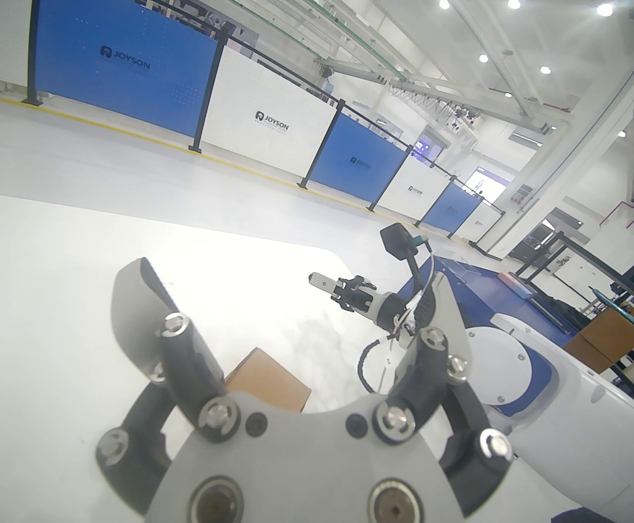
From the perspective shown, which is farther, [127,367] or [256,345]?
[256,345]

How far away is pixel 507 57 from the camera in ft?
13.54

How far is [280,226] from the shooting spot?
2316mm

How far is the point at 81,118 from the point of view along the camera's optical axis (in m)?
2.17

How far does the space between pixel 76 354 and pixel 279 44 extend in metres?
7.25

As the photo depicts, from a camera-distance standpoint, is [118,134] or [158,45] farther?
[118,134]

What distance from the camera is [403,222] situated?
4.63 metres

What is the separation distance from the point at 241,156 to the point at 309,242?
1.65m

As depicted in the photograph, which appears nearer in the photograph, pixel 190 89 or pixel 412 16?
pixel 190 89

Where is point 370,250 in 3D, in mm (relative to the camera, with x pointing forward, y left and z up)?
(2880, -753, 132)

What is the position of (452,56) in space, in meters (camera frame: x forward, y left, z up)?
(4.726, -3.085, 4.374)

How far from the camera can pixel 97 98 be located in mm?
2198

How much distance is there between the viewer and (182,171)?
2268mm

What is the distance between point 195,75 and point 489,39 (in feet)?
16.49

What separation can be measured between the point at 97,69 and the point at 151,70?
498 mm

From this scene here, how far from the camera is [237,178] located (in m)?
2.73

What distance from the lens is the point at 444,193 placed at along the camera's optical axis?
4.50 m
